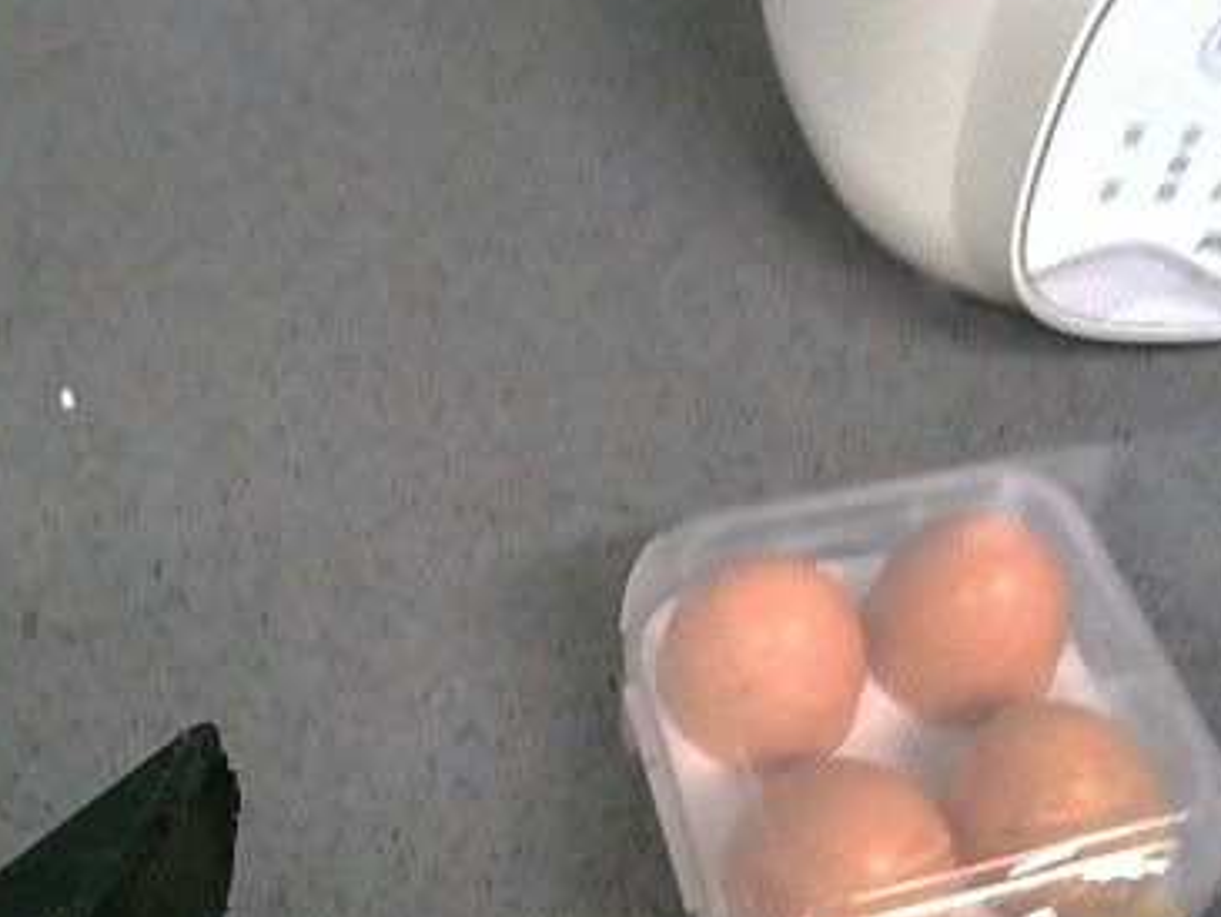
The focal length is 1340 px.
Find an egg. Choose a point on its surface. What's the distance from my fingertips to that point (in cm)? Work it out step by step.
Where the fingertips would meet: pixel (770, 780), depth ≈ 10.2 cm
Egg: pixel (971, 604), depth ≈ 26.4 cm
Ahead = object depth - fingertip depth = 26.4 - 10.2 = 16.2 cm
Right of the fingertips ≈ 5.4 cm
Down from the fingertips ≈ -0.1 cm
Straight-line distance = √(ahead² + right² + down²) = √(16.2² + 5.4² + (-0.1)²) = 17.1 cm
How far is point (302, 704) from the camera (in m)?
0.299
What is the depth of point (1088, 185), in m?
0.333
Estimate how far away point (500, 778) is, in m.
0.292
